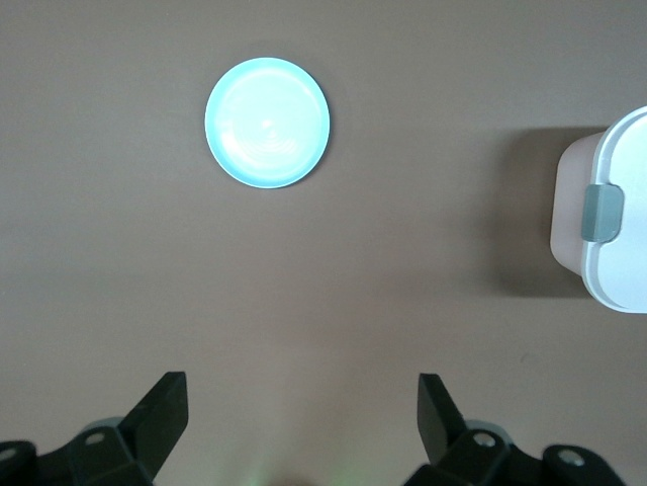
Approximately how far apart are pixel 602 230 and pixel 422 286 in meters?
0.26

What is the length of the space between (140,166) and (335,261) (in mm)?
341

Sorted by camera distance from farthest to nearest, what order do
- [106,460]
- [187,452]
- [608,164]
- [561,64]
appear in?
[187,452] → [561,64] → [608,164] → [106,460]

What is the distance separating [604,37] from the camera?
1.790 ft

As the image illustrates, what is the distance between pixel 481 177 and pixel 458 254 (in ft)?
0.40

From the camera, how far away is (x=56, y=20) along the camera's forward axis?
578 millimetres

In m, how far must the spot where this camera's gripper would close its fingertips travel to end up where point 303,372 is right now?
0.52

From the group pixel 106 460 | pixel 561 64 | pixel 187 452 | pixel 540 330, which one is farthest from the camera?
pixel 187 452

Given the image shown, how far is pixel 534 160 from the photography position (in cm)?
58.0

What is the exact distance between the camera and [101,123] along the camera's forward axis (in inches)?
23.69

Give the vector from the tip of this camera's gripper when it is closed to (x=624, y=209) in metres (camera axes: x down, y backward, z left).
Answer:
(-0.106, -0.274, -0.346)

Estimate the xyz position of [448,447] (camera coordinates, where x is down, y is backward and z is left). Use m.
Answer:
(0.058, -0.113, -0.035)

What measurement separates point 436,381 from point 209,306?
1.837ft

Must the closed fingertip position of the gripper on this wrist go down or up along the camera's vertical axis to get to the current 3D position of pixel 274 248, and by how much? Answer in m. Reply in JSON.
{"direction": "up", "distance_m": 0.061}

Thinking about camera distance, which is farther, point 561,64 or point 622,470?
point 622,470

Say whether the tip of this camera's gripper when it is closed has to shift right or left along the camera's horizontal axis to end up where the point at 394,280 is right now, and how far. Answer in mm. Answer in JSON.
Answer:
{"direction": "right", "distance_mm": 119}

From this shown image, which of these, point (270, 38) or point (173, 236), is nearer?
point (270, 38)

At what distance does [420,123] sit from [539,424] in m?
0.54

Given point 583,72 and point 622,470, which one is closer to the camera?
point 583,72

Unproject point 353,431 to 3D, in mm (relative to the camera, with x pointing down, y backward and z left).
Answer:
(319, -675, -46)

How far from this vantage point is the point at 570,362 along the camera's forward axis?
63.4 cm

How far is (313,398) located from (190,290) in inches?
10.88

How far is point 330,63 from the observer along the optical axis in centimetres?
57.0

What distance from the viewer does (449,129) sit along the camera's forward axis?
1.898 feet

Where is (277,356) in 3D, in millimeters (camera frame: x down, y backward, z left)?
(183, -657, 82)

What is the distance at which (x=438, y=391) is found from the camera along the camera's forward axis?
0.438 feet

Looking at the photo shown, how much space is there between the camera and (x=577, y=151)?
0.52 meters
